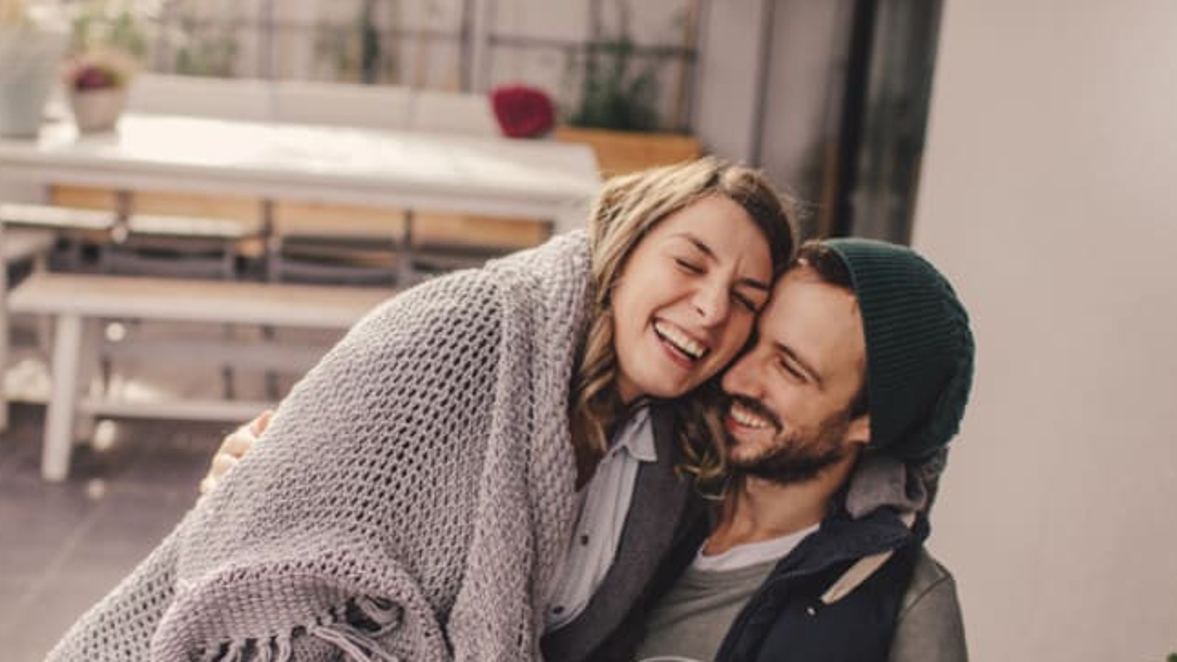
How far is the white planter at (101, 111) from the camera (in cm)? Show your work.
Edge pixels: (69, 105), (126, 105)
True size ≈ 17.7 cm
Apparent size = 126 - 69 = 57 px
Focal length ≈ 1360 px
Distance from the camera = focal length × true size / apparent size = 1360 × 17.7 / 57 = 422.3 cm
